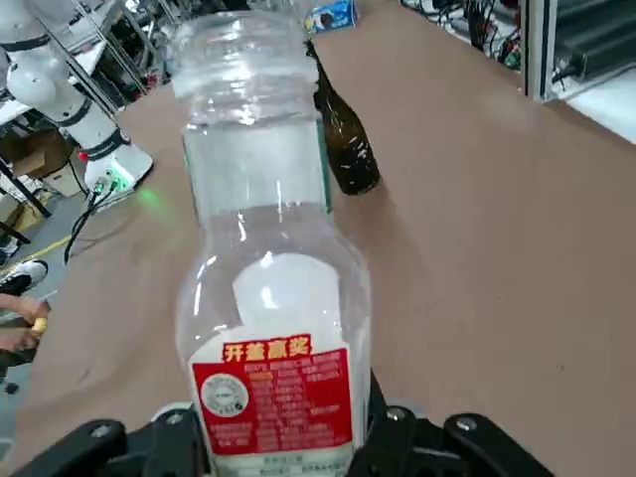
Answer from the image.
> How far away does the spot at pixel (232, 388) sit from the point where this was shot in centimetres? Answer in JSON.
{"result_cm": 10.0}
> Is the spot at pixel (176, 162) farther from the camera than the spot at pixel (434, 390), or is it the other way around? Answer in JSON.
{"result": "spot at pixel (176, 162)"}
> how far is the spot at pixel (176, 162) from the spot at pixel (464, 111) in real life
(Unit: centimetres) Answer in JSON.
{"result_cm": 80.9}
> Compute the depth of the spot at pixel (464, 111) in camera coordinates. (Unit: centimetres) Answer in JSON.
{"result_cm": 79.4}
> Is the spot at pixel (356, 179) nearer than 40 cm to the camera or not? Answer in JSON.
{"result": false}
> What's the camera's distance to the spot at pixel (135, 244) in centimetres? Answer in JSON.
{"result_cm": 95.2}
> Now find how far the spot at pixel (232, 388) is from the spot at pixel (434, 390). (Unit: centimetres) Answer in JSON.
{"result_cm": 44.9}
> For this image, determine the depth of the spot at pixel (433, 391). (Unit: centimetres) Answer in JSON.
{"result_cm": 48.7}
